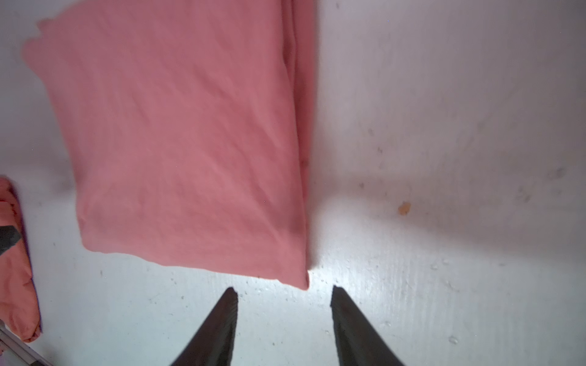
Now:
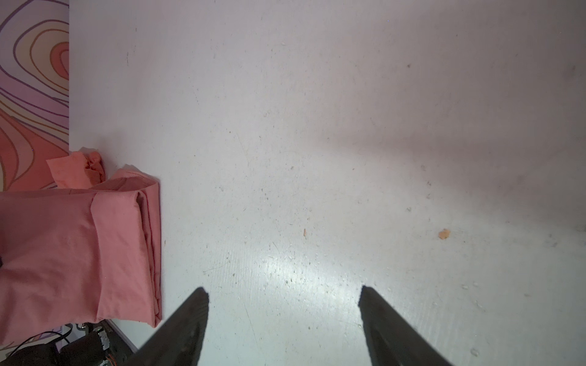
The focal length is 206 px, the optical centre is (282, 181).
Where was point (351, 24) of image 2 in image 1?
out of view
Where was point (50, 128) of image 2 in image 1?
out of view
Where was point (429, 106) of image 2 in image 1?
[368, 53]
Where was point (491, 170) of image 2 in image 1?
[446, 121]
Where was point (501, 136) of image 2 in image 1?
[453, 77]
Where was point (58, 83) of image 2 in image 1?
out of view
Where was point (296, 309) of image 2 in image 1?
[256, 325]
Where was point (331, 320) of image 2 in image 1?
[296, 330]
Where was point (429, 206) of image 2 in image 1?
[384, 178]
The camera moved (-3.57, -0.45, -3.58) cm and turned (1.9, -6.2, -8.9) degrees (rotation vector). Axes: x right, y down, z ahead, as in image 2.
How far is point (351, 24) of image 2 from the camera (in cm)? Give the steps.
Same point in image 1: out of view, so can't triangulate
Depth: about 17.6 cm
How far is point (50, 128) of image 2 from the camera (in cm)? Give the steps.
Same point in image 1: out of view, so can't triangulate
Depth: about 54.2 cm
